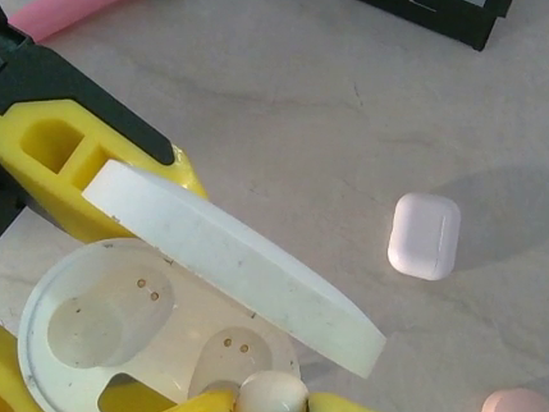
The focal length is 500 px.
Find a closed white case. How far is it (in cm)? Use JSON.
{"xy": [424, 236], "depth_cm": 33.6}
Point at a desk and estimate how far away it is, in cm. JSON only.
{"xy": [282, 88], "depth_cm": 39.0}
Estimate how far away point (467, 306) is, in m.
0.344
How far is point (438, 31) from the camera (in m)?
0.404
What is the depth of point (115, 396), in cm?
9.6
